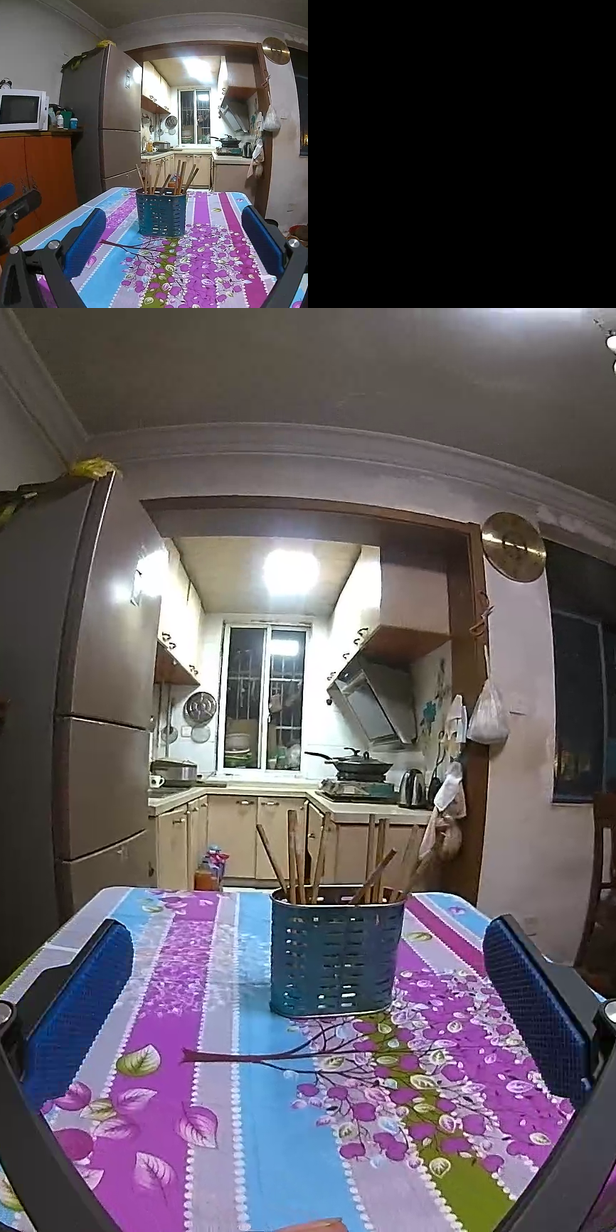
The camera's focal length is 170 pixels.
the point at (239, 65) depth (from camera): 1587 millimetres
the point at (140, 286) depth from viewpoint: 261 millimetres
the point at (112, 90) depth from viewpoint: 1165 millimetres
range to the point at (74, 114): 1245 millimetres
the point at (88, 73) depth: 1165 millimetres
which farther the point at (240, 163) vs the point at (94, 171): the point at (240, 163)
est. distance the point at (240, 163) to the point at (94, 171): 1501 millimetres
